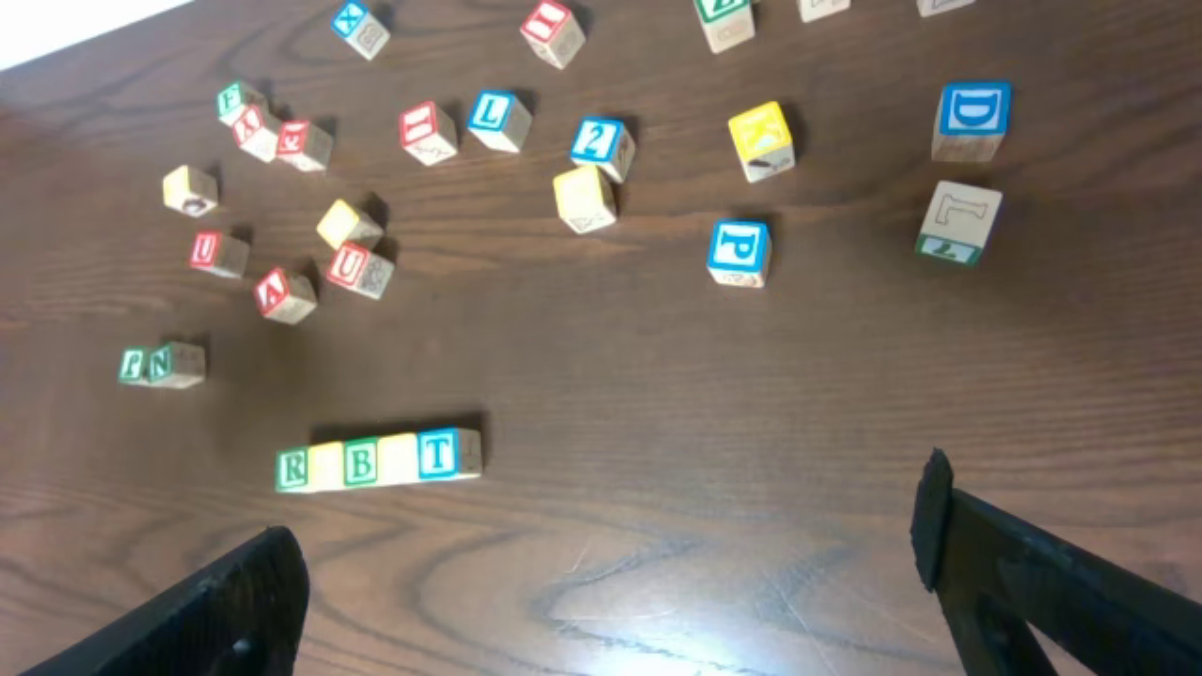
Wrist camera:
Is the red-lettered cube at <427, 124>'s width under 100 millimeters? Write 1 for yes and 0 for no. 1
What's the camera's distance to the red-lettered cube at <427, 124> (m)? Roughly 0.445 meters from the viewpoint.
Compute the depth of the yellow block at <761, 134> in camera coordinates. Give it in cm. Roughly 35.2 centimeters.
